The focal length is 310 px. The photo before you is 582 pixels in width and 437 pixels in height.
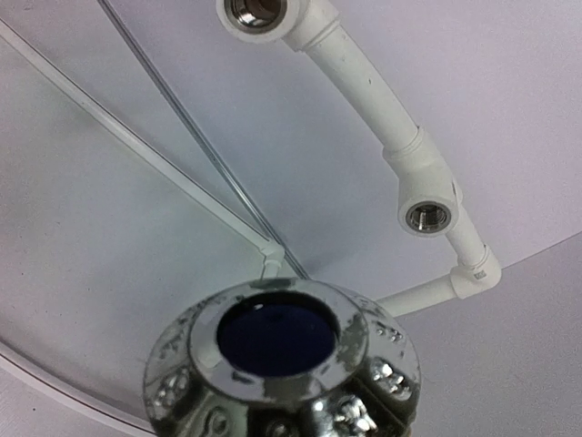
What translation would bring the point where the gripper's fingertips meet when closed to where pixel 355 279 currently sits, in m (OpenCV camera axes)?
(0.151, 0.080, 0.567)

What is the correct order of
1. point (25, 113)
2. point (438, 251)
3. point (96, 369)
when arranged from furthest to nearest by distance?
point (438, 251)
point (25, 113)
point (96, 369)

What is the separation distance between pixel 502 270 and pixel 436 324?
0.553 feet

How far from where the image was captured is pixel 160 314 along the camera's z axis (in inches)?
16.29

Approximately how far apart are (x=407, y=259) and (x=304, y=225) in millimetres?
224

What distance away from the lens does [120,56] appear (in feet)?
1.80

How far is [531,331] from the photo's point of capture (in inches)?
13.86

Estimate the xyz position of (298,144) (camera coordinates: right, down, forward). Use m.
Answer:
(0.027, -0.140, 0.577)

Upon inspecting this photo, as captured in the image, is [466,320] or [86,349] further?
[466,320]

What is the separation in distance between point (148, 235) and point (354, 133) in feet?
1.25

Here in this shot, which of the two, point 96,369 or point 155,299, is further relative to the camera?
point 155,299

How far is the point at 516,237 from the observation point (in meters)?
0.47

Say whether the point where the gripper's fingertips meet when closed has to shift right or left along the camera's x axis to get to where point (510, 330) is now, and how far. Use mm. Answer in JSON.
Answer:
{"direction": "right", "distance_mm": 356}

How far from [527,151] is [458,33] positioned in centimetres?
22.0

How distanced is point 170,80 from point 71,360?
58.8cm

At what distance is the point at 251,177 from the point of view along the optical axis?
2.151 ft

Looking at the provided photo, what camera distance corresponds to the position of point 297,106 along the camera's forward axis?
1.787ft

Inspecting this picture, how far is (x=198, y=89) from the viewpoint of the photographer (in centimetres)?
61.1

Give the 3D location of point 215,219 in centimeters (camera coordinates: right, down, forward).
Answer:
(-12.6, 0.1, 56.8)

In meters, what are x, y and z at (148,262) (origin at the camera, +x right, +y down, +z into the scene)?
(-0.202, 0.064, 0.434)

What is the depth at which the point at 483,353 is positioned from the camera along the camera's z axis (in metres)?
0.39

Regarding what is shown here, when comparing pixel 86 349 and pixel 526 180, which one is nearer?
pixel 86 349

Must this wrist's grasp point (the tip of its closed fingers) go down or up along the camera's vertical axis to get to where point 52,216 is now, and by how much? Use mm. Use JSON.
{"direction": "up", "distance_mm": 55}

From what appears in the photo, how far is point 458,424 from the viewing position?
1.041 ft

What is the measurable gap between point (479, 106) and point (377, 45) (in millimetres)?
191

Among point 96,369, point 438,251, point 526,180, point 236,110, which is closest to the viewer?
point 96,369

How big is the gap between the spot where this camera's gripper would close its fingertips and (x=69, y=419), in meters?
0.35
